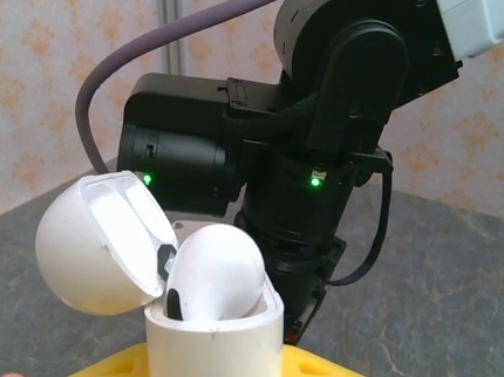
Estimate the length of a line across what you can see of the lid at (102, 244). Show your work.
Physical size: about 1.9 cm
Edges: (69, 188), (140, 306)
Apparent size = sqrt((140 - 69)^2 + (306 - 188)^2) = 138 px
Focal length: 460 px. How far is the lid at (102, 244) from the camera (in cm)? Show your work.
Depth = focal length * physical size / apparent size = 460 * 1.9 / 138 = 6.3 cm
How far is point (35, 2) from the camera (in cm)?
66.7
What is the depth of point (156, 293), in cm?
6.5
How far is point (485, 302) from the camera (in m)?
0.494
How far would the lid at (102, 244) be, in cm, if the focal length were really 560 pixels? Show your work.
Depth = focal length * physical size / apparent size = 560 * 1.9 / 138 = 7.7 cm
